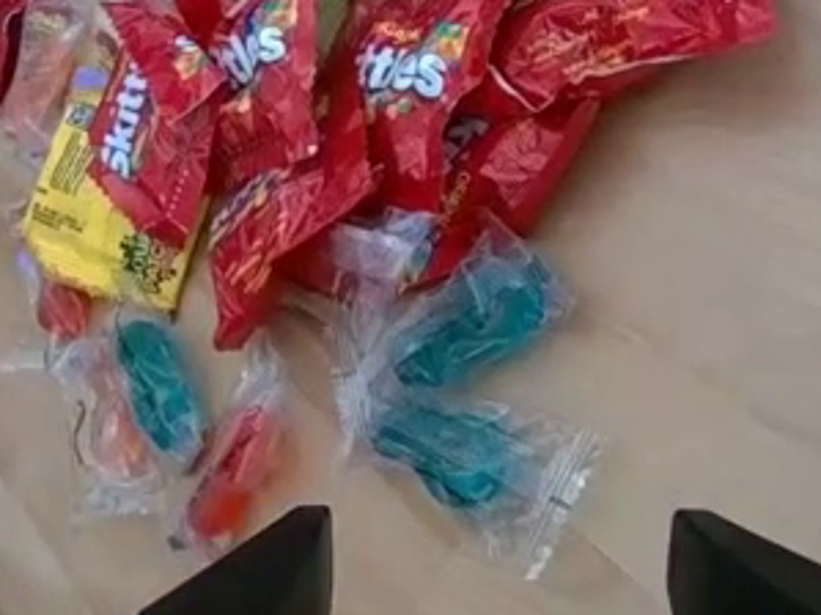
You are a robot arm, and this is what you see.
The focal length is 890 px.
<question>Which side edge of the image is the yellow packet at (91,248) close to, right or left?</question>
<answer>left</answer>
<question>Does dragging the teal sweet at (163,391) leftward take it away from the middle of the image?</question>
<answer>yes</answer>
